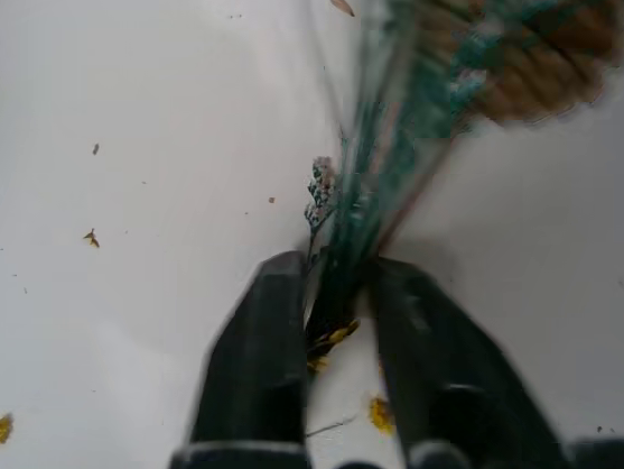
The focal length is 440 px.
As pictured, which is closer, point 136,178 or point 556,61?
point 556,61

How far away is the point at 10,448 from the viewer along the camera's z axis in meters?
0.144

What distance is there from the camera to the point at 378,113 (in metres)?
0.089

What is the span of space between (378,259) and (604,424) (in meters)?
0.067

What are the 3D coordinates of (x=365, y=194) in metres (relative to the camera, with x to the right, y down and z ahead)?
(0.011, -0.008, 0.091)

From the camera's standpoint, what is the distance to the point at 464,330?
74 millimetres

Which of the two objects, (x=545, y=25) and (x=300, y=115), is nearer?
(x=545, y=25)

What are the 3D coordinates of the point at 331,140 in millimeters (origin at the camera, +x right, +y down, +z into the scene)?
(5, -24, 112)

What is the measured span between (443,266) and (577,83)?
1.84 inches

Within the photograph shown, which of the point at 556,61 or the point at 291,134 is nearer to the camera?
the point at 556,61

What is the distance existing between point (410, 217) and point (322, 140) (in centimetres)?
3.0

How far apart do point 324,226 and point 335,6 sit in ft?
0.179

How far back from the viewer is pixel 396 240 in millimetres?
99

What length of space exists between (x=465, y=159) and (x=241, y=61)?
0.062 m

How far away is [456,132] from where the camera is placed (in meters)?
0.089

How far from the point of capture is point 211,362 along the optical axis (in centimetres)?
6.7

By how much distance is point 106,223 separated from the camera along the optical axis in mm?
129

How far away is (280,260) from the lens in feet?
0.298

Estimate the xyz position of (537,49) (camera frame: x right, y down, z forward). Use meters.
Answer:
(0.041, -0.033, 0.079)

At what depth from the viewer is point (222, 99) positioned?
11.6 centimetres
